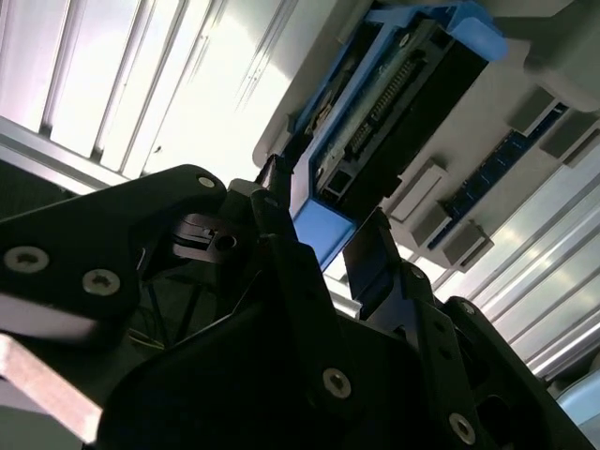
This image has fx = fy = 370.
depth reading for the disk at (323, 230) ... 5 in
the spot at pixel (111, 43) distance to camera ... 10 in
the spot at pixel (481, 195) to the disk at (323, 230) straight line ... 7 in
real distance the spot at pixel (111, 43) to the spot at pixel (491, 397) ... 12 in
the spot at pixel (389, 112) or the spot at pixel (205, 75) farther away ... the spot at pixel (205, 75)
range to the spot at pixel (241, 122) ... 11 in
